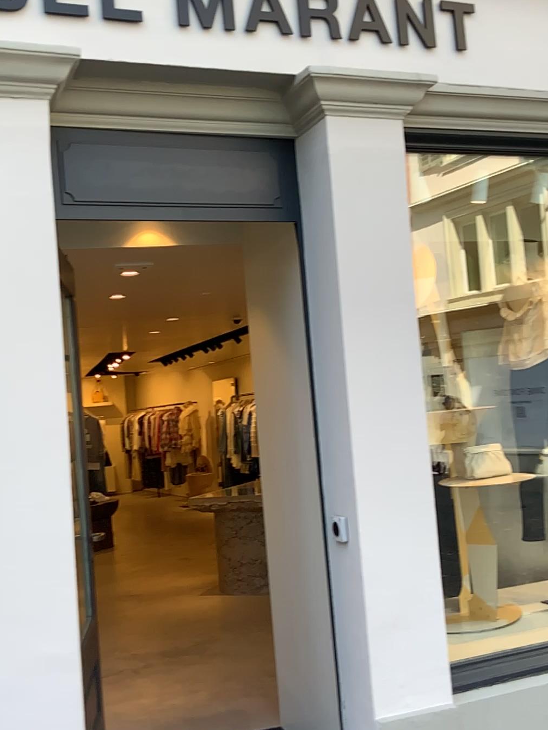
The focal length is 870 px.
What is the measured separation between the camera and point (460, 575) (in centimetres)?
380

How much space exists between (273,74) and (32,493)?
5.17 ft

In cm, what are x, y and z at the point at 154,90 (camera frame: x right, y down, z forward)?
(-40, -93, 294)

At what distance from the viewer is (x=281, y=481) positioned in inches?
140

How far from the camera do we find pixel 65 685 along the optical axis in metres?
2.54

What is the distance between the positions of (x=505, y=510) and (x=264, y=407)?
1262mm

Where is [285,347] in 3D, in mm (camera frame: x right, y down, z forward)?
(46, -73, 3502)

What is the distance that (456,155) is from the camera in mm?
3420

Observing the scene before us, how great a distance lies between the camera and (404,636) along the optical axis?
2970 millimetres

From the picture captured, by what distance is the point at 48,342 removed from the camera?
8.47 ft

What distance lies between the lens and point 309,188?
124 inches

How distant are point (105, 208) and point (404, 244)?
1059 millimetres

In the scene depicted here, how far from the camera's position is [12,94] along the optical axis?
258 centimetres

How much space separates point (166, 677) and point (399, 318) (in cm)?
274

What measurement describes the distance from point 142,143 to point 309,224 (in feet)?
2.18

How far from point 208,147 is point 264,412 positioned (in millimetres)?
1121

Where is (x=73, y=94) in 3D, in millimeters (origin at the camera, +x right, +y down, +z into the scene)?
(-659, -890, 2847)

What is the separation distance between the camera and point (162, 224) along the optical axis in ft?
10.4
